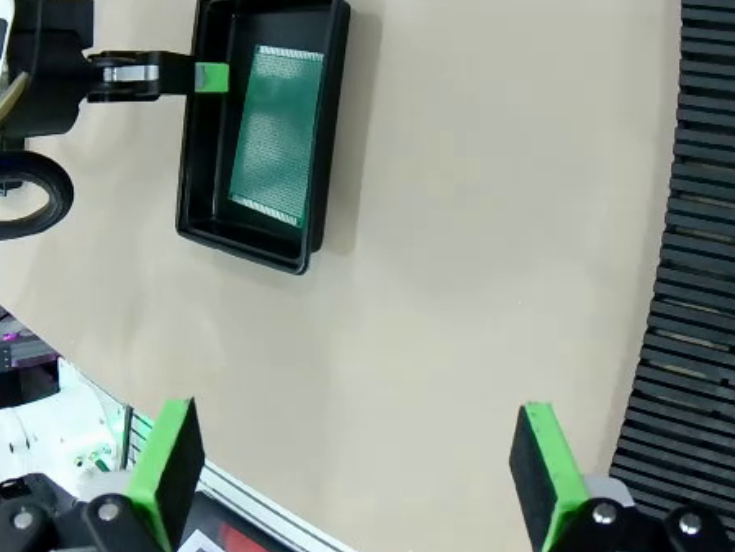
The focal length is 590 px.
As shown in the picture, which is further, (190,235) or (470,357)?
(190,235)

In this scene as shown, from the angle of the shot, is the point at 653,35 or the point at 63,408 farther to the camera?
the point at 63,408

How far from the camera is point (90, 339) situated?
2.019 feet

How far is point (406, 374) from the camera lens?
366mm

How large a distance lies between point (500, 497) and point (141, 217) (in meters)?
0.40

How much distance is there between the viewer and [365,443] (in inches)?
15.47

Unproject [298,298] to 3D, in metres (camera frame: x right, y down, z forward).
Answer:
(-0.049, 0.016, 0.414)

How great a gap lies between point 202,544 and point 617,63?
27.39 inches

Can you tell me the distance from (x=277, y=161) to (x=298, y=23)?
100mm

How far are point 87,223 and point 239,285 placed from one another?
25.9 centimetres

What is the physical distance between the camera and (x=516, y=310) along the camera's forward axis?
31.7 centimetres

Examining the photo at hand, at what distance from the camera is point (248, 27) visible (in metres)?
0.41

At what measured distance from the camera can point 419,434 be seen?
0.36 meters

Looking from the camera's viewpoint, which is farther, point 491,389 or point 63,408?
point 63,408

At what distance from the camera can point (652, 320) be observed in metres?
0.25

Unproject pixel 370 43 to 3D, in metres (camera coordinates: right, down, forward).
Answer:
(0.003, -0.147, 0.351)

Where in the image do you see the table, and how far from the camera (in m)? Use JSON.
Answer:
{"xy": [529, 171], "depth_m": 0.303}

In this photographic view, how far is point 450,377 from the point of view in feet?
1.14
